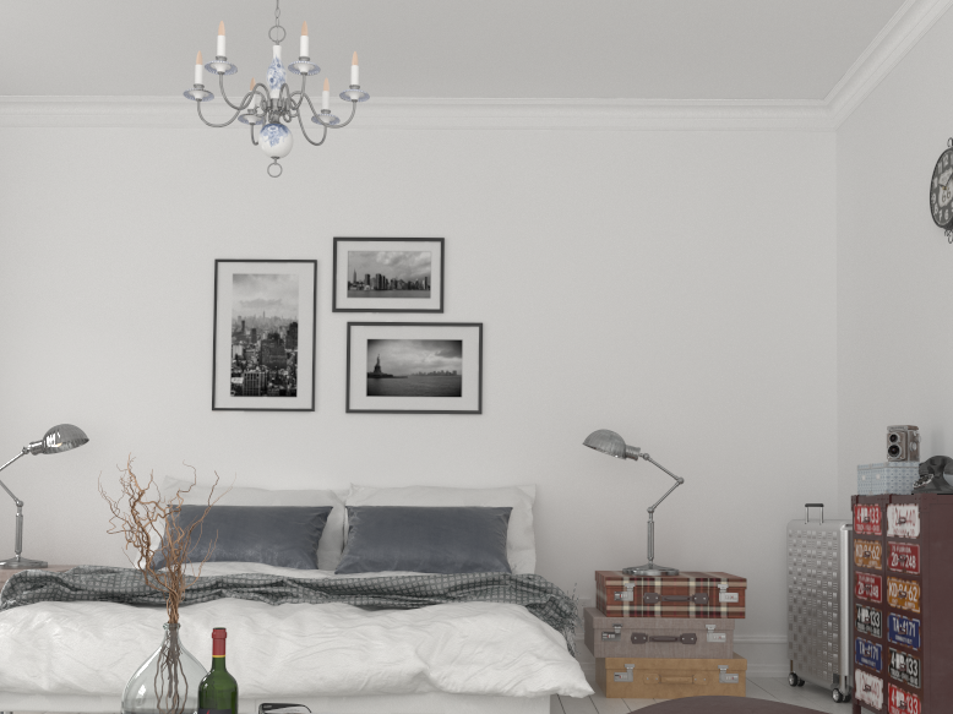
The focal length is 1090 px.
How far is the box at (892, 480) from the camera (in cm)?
444.5
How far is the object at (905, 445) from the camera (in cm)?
443.4
